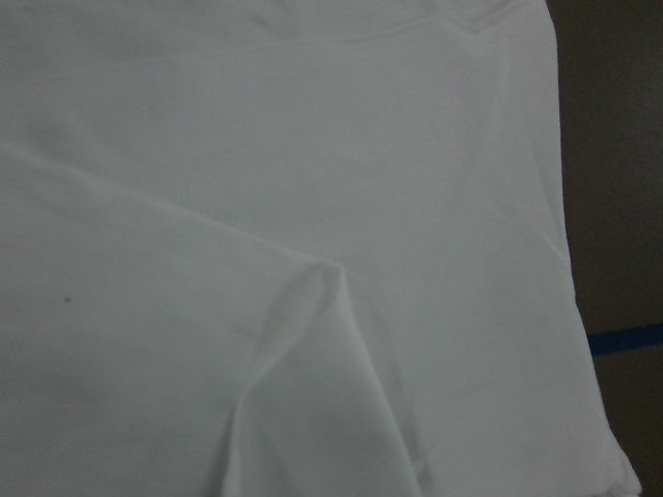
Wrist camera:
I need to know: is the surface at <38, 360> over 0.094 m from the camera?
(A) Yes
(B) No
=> (A) Yes
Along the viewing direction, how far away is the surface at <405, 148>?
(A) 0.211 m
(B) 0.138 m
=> (A) 0.211 m
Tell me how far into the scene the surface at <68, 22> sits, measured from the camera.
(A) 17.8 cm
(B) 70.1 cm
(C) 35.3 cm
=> (A) 17.8 cm
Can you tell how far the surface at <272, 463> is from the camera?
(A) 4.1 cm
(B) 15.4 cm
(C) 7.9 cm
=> (B) 15.4 cm
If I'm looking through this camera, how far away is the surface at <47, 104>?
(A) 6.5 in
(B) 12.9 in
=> (A) 6.5 in
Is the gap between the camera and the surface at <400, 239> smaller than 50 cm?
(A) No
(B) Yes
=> (B) Yes
